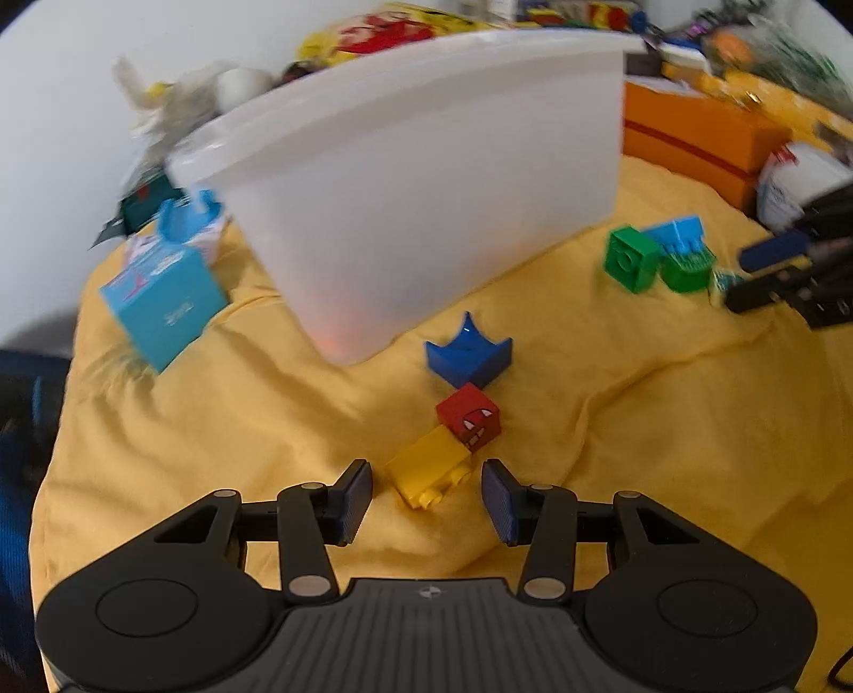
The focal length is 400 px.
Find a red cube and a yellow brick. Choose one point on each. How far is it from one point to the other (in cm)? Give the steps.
Red cube: pixel (466, 412), depth ≈ 16.2 cm
Yellow brick: pixel (436, 462), depth ≈ 15.3 cm
Difference across the image ≈ 2.3 cm
Depth difference = 16.2 - 15.3 = 0.9 cm
Total distance = √(difference across the image² + depth difference²) = √(2.3² + 0.9²) = 2.5 cm
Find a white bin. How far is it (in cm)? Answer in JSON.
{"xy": [383, 184], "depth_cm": 15.1}
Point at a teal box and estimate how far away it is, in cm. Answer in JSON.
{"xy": [167, 294], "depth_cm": 23.0}
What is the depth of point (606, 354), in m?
0.187
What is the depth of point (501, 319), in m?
0.217
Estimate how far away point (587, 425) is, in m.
0.163
